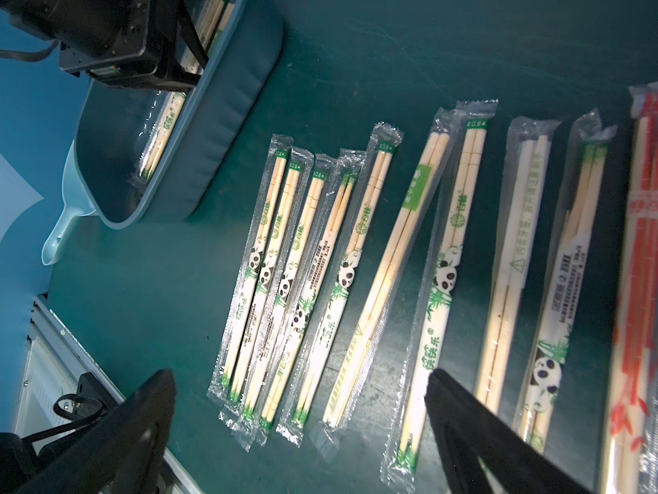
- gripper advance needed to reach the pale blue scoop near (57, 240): 27 centimetres
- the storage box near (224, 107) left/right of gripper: left
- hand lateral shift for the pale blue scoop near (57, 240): left by 33 centimetres
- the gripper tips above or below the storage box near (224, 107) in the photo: below
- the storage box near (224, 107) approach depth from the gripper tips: 19 centimetres
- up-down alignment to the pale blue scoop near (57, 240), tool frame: down by 8 centimetres
